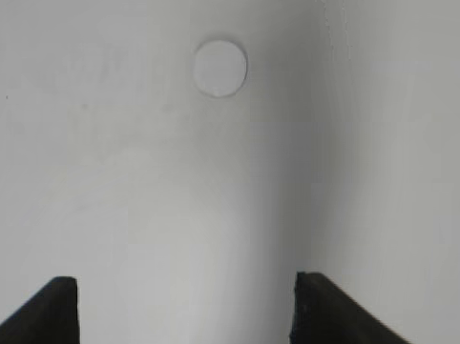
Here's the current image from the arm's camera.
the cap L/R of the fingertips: Right
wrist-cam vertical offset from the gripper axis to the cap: Up by 2.8 centimetres
